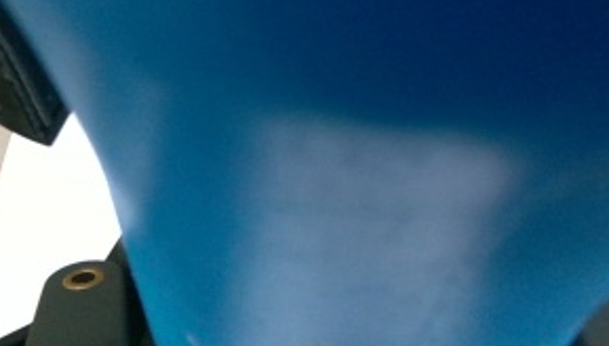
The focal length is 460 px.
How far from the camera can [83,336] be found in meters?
0.06

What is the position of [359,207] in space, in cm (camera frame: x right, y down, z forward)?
(0.5, 0.3, 4.6)

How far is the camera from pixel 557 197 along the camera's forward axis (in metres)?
0.05

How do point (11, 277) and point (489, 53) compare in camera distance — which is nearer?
point (489, 53)

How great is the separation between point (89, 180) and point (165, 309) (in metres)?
0.24

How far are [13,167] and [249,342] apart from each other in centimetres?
27.9

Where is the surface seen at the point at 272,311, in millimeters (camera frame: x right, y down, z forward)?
(-4, 18, 58)

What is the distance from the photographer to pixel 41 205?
26.0 centimetres

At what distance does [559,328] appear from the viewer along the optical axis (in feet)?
0.21

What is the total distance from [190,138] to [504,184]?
3.0cm

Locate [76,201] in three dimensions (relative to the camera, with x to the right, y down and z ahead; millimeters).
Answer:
(-137, 17, 264)

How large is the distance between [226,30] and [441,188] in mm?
24

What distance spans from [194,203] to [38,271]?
0.750 feet

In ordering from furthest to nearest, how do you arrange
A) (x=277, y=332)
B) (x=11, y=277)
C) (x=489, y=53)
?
(x=11, y=277), (x=277, y=332), (x=489, y=53)

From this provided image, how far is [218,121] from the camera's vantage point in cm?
4.2

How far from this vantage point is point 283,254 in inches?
2.02

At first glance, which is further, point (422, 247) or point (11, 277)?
point (11, 277)

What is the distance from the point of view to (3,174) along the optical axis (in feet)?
0.89

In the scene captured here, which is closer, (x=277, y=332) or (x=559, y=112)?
(x=559, y=112)

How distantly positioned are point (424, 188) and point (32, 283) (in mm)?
244

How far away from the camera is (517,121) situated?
4.0 centimetres

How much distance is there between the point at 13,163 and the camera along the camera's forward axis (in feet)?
0.92

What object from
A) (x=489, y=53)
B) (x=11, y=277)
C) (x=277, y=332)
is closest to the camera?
(x=489, y=53)
